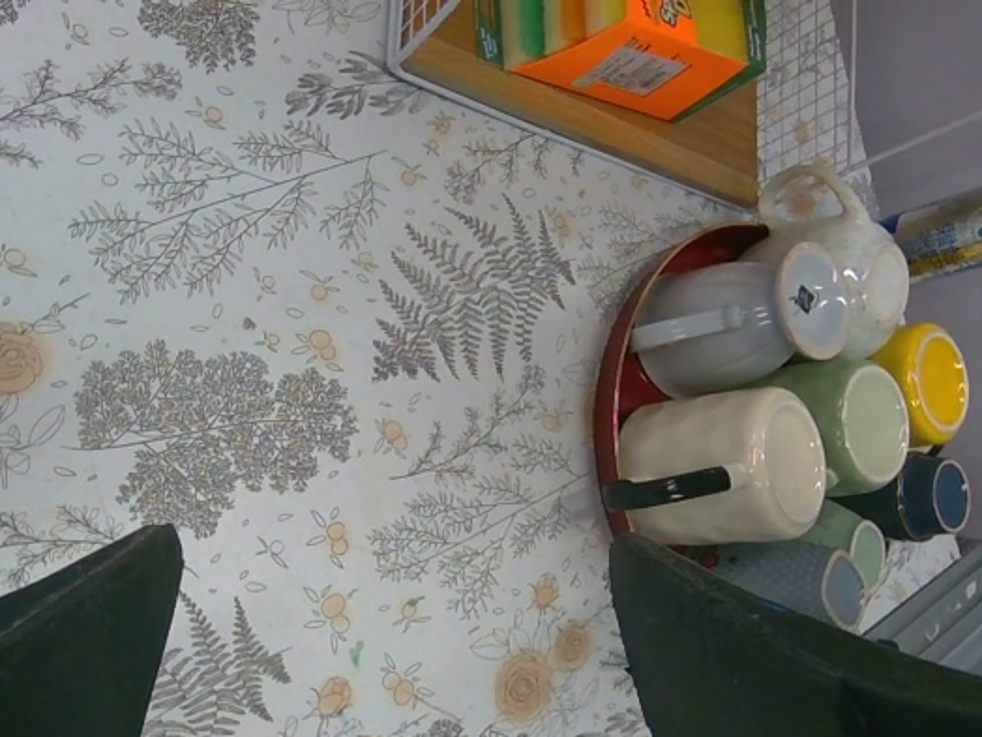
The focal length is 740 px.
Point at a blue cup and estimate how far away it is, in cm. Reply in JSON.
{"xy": [924, 505], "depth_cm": 48.4}
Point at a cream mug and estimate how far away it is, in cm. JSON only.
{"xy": [866, 252], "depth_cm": 44.1}
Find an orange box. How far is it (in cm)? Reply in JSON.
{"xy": [645, 64], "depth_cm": 41.2}
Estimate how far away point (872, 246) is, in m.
0.444
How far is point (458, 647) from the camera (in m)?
0.396
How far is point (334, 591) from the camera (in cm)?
36.4
